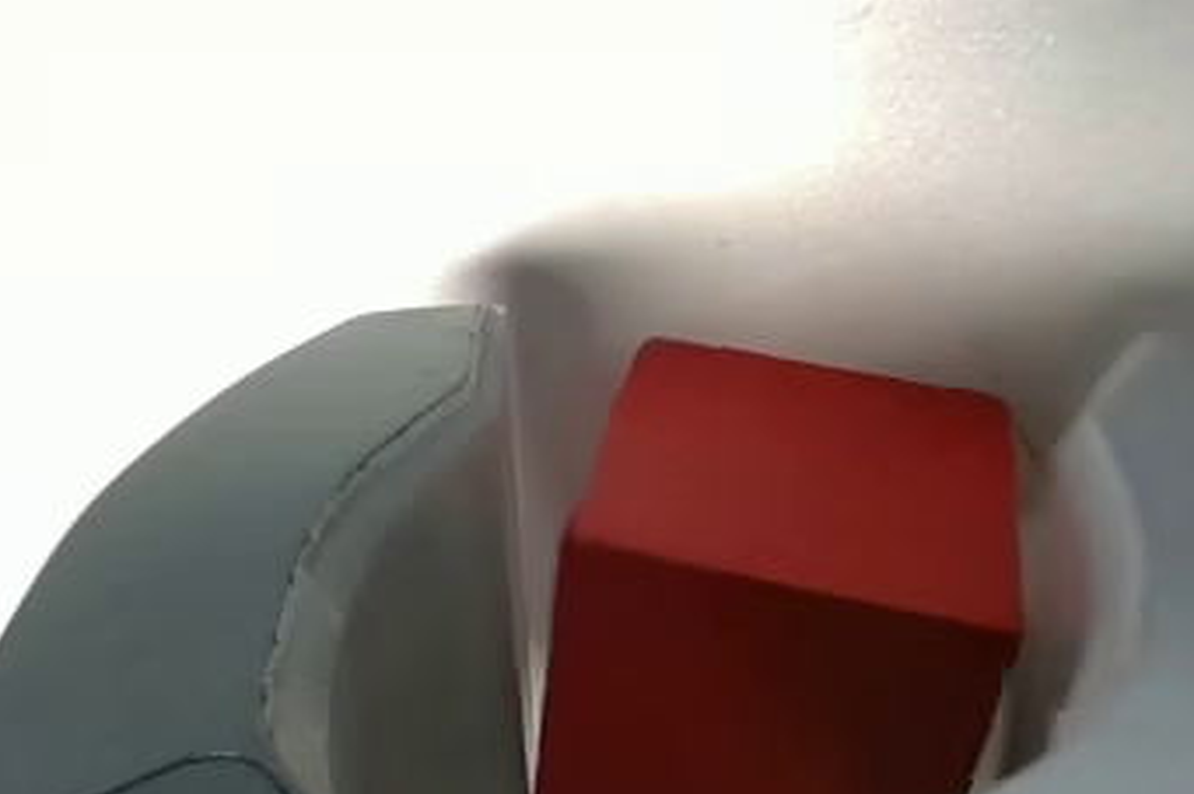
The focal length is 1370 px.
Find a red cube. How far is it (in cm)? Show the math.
Pixel: (789, 550)
Endpoints: (557, 588), (1016, 639)
Span in pixels = sqrt((1016 - 557)**2 + (639 - 588)**2) = 462 px
Physical span ~ 3.9 cm
Distance = focal length * physical span / span in pixels = 1370 * 3.9 / 462 = 11.6 cm
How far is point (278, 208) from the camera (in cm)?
15.8
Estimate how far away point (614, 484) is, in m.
0.127
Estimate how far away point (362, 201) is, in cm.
15.5
